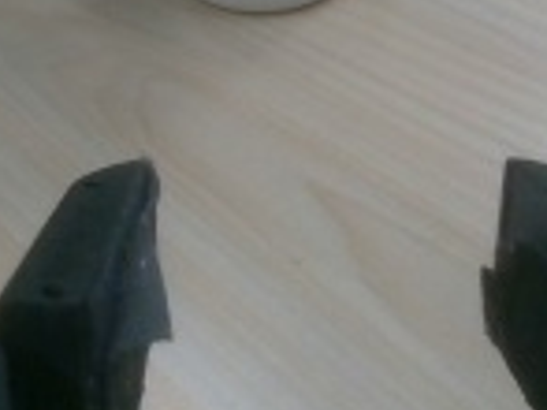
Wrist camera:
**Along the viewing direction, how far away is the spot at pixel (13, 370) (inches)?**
2.8 in from the camera.

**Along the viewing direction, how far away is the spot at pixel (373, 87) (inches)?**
10.2 in from the camera.

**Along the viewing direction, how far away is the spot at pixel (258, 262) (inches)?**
8.3 in from the camera.

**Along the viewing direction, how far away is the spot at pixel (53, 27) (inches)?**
11.1 in from the camera.

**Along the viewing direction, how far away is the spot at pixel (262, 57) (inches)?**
10.6 in from the camera.

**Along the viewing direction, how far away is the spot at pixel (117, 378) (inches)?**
3.1 in from the camera.

